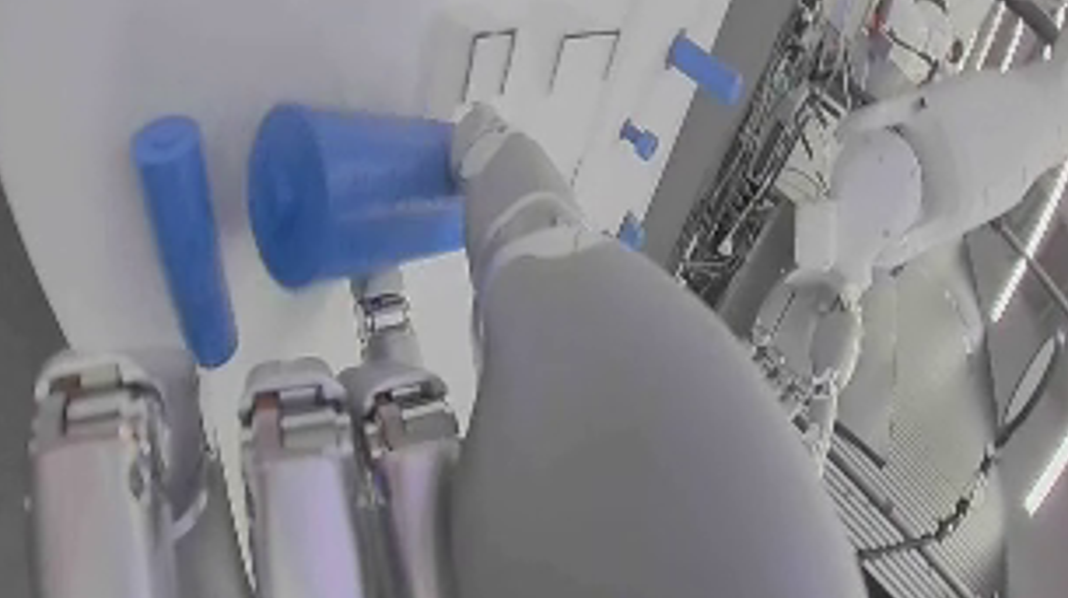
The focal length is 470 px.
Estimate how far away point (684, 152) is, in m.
0.427
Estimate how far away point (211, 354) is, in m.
0.105
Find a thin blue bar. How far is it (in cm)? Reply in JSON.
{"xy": [183, 239], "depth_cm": 8.5}
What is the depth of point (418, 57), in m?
0.123
